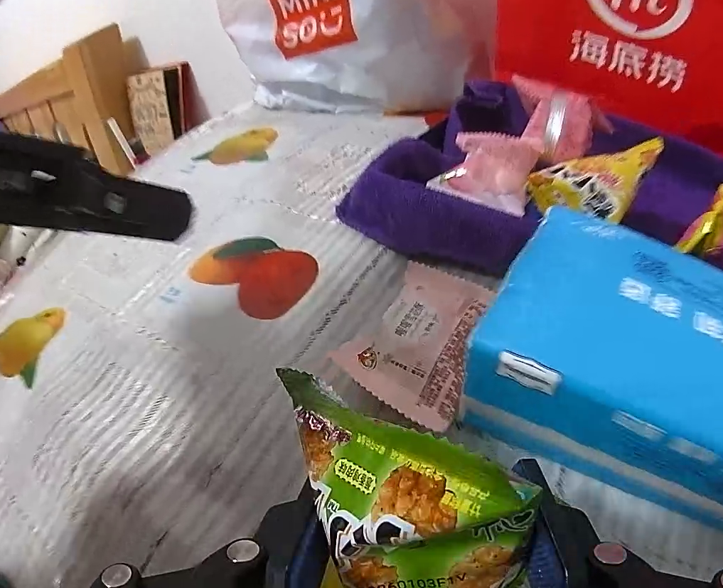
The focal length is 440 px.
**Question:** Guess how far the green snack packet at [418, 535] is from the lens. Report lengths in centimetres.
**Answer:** Roughly 7.2 centimetres.

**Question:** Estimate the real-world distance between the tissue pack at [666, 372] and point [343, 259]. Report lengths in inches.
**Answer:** About 6.8 inches apart.

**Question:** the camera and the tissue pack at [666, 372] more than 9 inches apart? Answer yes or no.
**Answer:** No

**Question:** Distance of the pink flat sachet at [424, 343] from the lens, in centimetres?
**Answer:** The pink flat sachet at [424, 343] sits about 17.1 centimetres away.

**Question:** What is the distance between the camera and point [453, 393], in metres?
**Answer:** That's 0.163 metres.

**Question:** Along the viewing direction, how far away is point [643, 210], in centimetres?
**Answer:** 25.3 centimetres, roughly.

